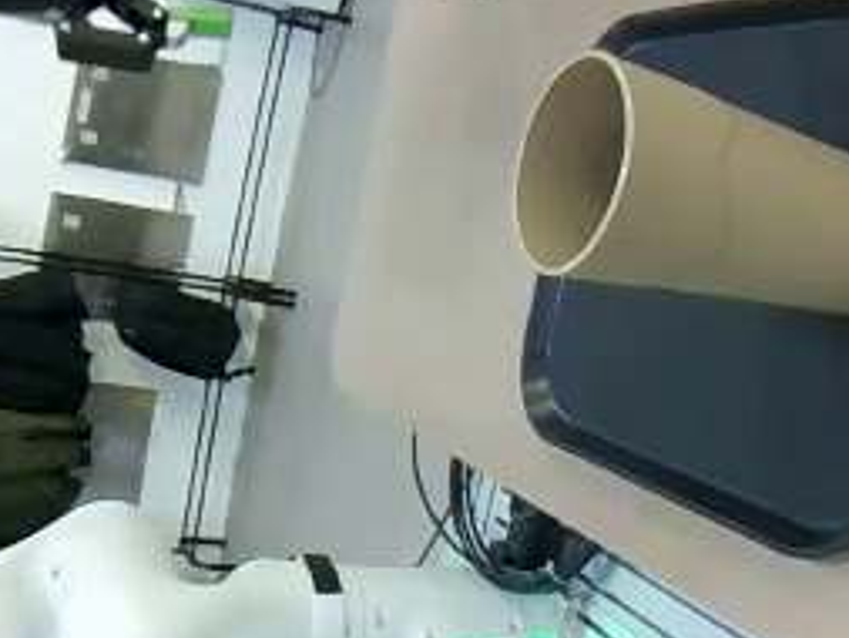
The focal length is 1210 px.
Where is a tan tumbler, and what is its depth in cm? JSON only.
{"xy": [652, 183], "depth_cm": 41.4}
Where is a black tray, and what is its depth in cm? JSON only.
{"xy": [763, 418], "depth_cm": 57.3}
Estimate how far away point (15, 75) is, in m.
3.911
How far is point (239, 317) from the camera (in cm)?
436.3
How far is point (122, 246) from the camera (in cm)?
417.6
